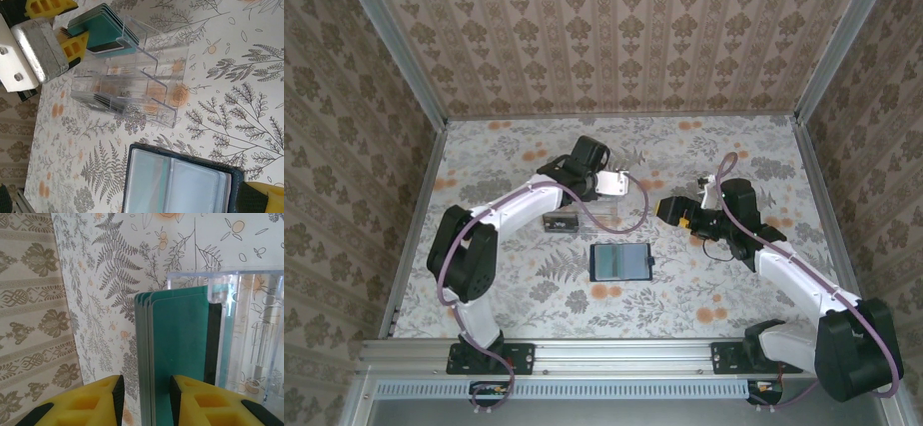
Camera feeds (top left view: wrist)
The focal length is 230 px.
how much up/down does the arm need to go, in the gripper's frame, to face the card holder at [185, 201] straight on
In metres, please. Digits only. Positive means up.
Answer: -0.118
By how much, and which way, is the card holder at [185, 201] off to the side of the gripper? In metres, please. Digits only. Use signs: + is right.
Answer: 0.065
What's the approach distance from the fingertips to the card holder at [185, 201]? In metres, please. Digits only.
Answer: 0.104
